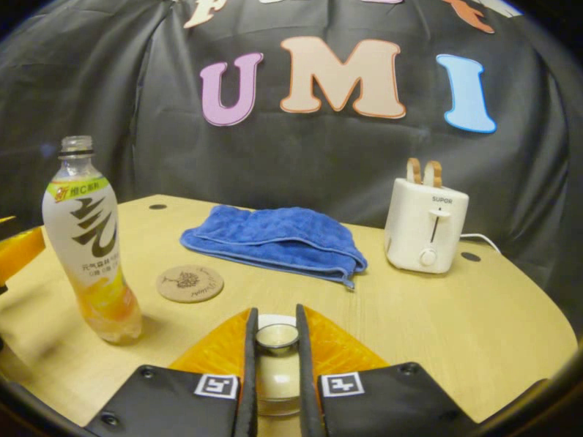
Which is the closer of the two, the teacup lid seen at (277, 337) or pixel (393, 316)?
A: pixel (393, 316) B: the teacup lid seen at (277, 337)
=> B
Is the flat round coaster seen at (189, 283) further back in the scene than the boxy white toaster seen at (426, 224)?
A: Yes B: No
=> B
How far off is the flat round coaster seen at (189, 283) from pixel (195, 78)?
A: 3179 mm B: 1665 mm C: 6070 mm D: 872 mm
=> D
